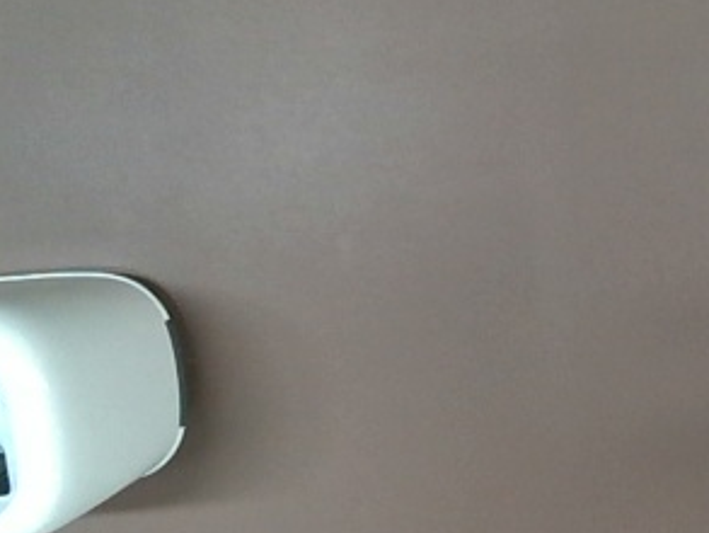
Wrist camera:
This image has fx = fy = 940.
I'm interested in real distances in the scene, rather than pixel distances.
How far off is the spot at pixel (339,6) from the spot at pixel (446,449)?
28.9cm

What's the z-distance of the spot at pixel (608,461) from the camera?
58.9cm

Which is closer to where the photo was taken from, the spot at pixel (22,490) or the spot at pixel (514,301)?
the spot at pixel (22,490)

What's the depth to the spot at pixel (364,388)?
62.0cm

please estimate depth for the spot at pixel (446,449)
61.1cm

